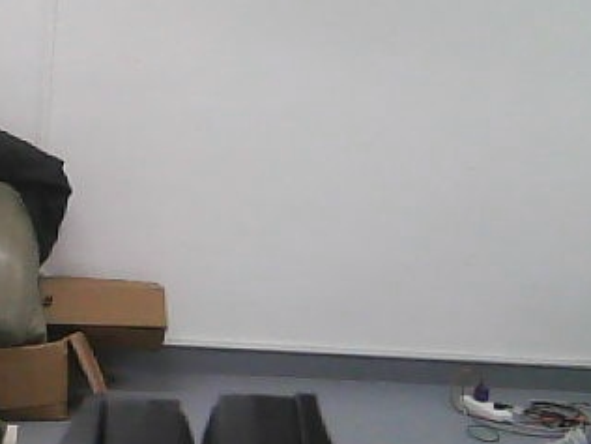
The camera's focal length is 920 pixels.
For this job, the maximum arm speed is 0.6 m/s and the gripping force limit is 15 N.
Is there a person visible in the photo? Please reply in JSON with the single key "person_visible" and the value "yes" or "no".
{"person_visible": "no"}
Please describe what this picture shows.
The picture shows a plain white wall above a blue-grey floor, with cardboard boxes and an olive, bag-like object on the left, a power strip and tangled cables on the right, and two dark gripper fingers at the bottom edge.
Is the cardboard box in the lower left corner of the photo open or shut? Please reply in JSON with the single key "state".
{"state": "open"}
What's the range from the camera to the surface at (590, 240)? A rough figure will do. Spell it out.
three hundred eighty centimetres
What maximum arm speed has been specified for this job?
The maximum arm speed specified for this job is 0.6 m/s.
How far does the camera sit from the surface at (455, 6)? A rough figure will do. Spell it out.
three hundred fifty-one centimetres
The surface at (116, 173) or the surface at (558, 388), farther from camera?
the surface at (558, 388)
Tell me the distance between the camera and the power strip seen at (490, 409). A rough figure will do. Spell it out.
three hundred forty-one centimetres
